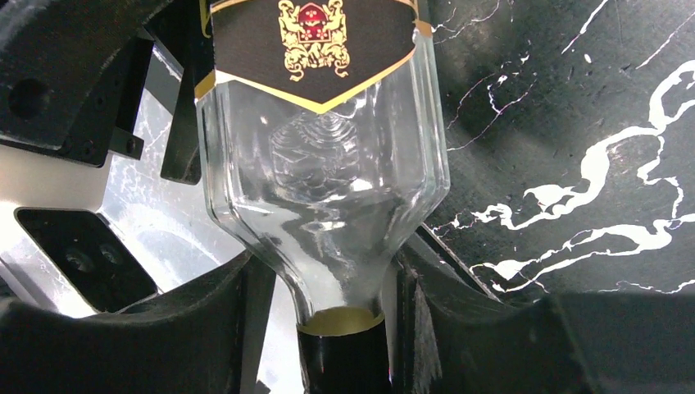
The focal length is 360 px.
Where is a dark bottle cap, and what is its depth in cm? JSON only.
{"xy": [343, 348], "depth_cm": 10.9}
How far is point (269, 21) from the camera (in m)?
0.09
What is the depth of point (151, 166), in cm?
43.0
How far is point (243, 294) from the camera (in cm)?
9.8
